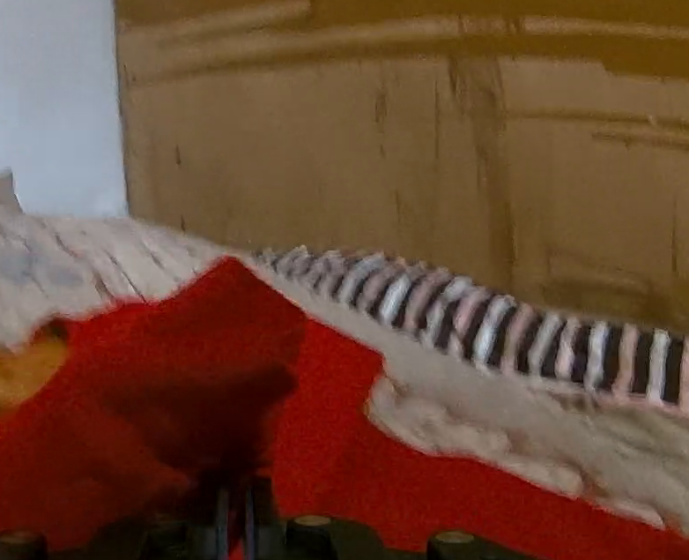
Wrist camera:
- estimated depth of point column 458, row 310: 25.1 in.
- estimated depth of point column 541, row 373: 21.6 in.
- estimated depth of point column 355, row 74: 39.3 in.
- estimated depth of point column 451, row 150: 36.1 in.
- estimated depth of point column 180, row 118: 51.7 in.
